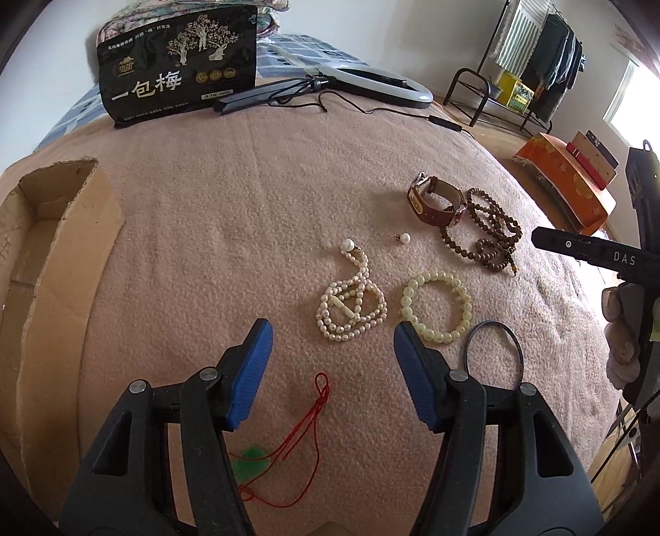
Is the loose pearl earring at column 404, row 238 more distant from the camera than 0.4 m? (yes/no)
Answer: No.
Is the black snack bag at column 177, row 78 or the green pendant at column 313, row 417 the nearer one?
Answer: The green pendant is in front.
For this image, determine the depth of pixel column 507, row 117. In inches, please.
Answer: It's roughly 73 in from the lens.
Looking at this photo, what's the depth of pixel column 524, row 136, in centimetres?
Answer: It's 186 cm away.
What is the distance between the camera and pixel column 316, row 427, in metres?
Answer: About 0.12 m.
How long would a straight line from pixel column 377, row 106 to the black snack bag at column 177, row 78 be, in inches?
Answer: It's about 12 in.
